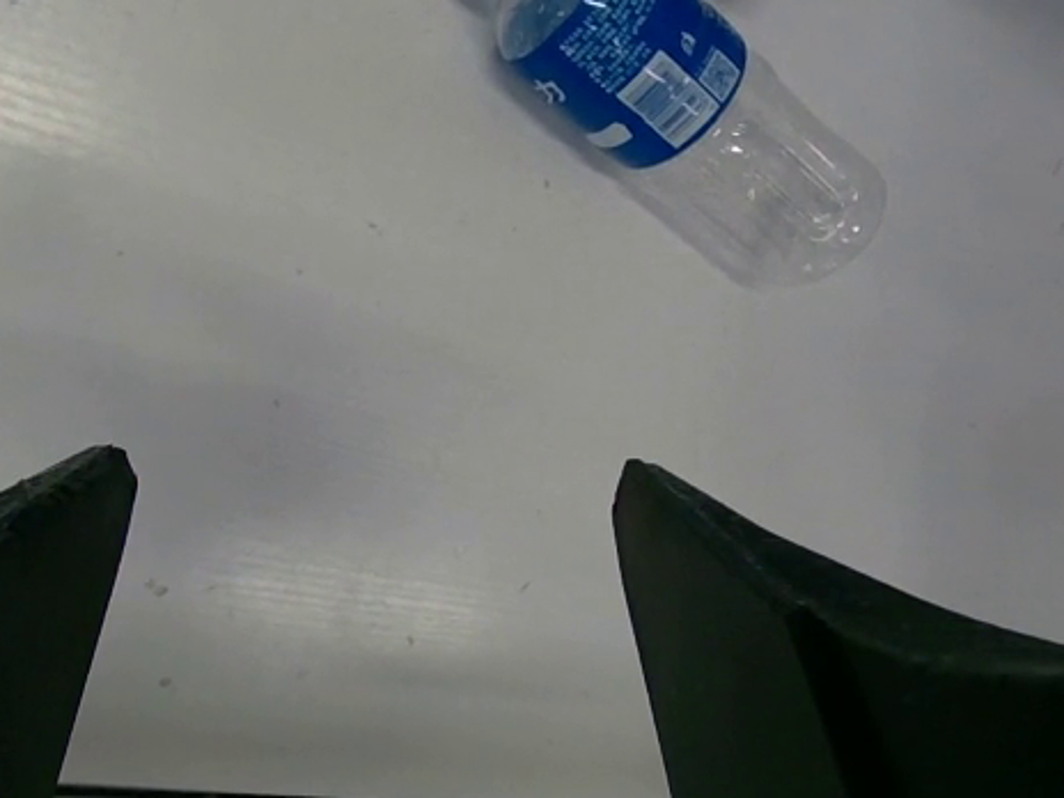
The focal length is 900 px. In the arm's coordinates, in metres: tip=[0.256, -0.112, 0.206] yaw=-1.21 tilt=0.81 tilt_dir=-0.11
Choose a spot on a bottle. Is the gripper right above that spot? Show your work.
Bottle: at (617, 42)
Spot straight below the gripper: (163, 328)
Gap right in the image: about 0.143 m
Gap up in the image: about 0.098 m
Image right, in the arm's axes = (cos(yaw), sin(yaw)) = (cos(-1.21), sin(-1.21)) = (0.353, -0.936)
Image up, in the arm's axes = (-sin(yaw), cos(yaw)) = (0.936, 0.353)
Move = gap right * image right + gap up * image up = 0.143 * (0.353, -0.936) + 0.098 * (0.936, 0.353) = (0.142, -0.099) m
Goal = tip + move = (0.256, -0.112) + (0.142, -0.099) = (0.398, -0.211) m
Distance to move = sqrt(0.142^2 + (-0.099)^2) = 0.173 m
Lined up (within 0.02 m)? 0.173 >= 0.02, so no
